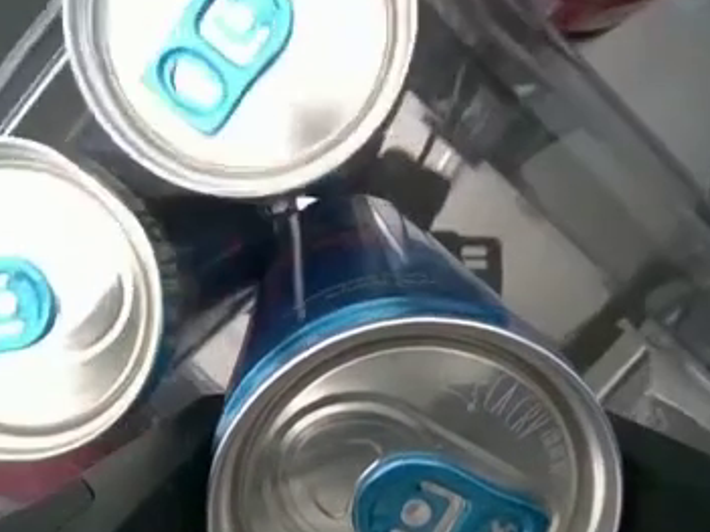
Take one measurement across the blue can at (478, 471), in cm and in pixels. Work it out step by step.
Real span ≈ 5.0 cm
Edges: (229, 398), (617, 512)
Span in pixels = sqrt((617 - 229)^2 + (512 - 398)^2) = 404 px
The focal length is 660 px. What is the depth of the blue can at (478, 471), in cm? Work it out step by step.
Distance from the camera = focal length * real span / span in pixels = 660 * 5.0 / 404 = 8.2 cm
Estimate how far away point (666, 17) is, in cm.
21.4
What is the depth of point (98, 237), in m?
0.098
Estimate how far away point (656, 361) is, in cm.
23.4
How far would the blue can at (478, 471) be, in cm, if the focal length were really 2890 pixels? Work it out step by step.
Distance from the camera = focal length * real span / span in pixels = 2890 * 5.0 / 404 = 35.8 cm
